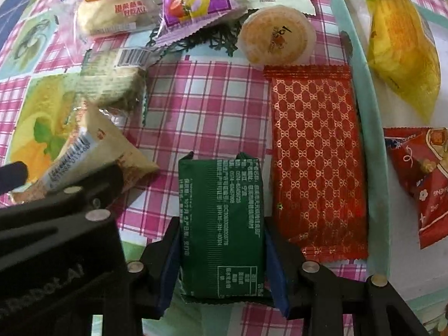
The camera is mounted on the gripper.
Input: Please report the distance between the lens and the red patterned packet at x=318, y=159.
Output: Approx. 0.123 m.
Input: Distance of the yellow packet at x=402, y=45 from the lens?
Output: Approx. 0.100 m.
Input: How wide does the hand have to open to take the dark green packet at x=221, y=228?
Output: Approx. 0.038 m.
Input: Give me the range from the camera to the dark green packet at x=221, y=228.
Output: Approx. 0.103 m.
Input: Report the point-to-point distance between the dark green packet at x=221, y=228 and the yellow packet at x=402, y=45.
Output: Approx. 0.154 m.
